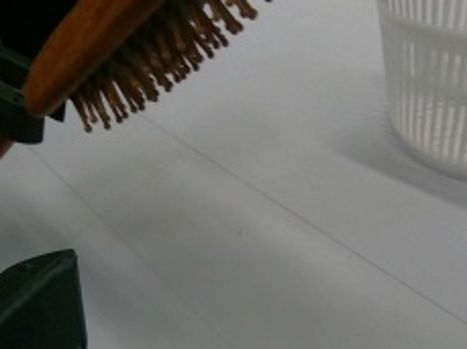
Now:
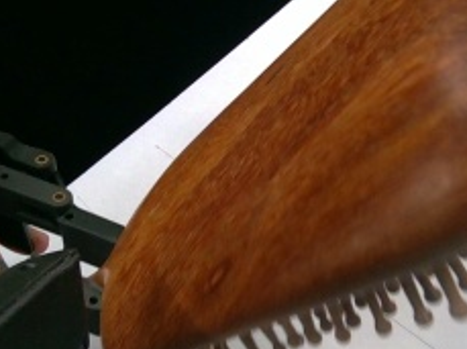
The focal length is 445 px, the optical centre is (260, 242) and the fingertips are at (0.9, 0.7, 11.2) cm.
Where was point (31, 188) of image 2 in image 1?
out of view
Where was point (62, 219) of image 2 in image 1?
out of view
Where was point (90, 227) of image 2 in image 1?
[15, 59]
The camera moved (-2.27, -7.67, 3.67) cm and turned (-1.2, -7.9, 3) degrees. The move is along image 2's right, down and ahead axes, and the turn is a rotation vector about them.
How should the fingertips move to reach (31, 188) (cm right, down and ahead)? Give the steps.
Match in image 1: out of view, so can't triangulate
Estimated depth ≈ 17.5 cm
Right of the camera = (x − centre x) × depth / focal length = (31 − 260) × 17.5 / 445 = -9.0 cm
Down from the camera = (y − centre y) × depth / focal length = (188 − 242) × 17.5 / 445 = -2.1 cm
From the fingertips = (right, down, depth) − fingertips = (-9.0, -2.1, 17.5) − (0.9, 0.7, 11.2) = (-9.9, -2.8, 6.3) cm
Is that point where the fingertips would close? no
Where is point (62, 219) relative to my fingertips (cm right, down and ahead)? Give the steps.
Match in image 1: out of view, so can't triangulate
Estimated depth ≈ 17.0 cm
Right of the camera = (x − centre x) × depth / focal length = (62 − 260) × 17.0 / 445 = -7.6 cm
Down from the camera = (y − centre y) × depth / focal length = (219 − 242) × 17.0 / 445 = -0.9 cm
From the fingertips = (right, down, depth) − fingertips = (-7.6, -0.9, 17.0) − (0.9, 0.7, 11.2) = (-8.5, -1.6, 5.8) cm
Is that point where the fingertips would close? no
